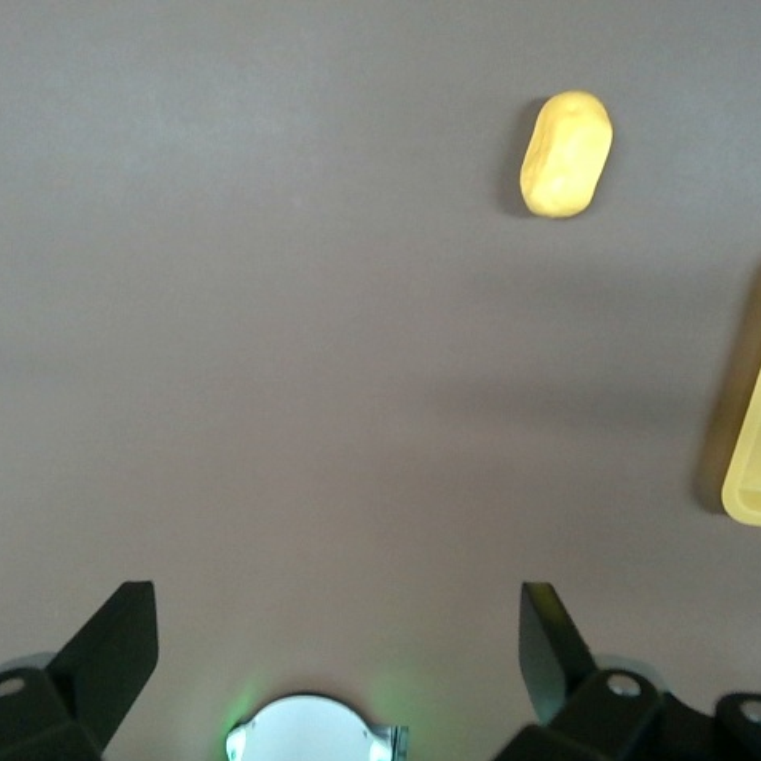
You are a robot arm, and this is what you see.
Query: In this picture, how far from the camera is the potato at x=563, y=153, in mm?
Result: 458
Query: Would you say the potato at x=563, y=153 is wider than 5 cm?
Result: yes
